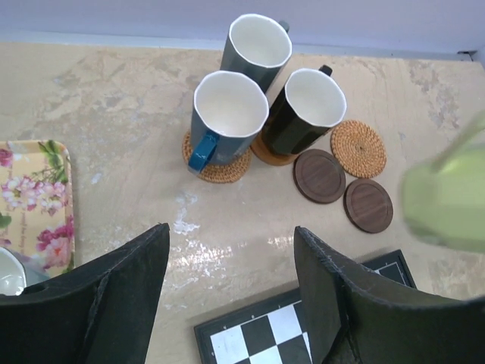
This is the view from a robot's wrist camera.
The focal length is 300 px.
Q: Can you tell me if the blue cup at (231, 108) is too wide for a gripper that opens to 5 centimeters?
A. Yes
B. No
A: A
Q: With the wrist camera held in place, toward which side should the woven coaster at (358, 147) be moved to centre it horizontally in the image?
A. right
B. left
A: B
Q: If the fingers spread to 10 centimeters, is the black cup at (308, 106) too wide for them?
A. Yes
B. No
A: B
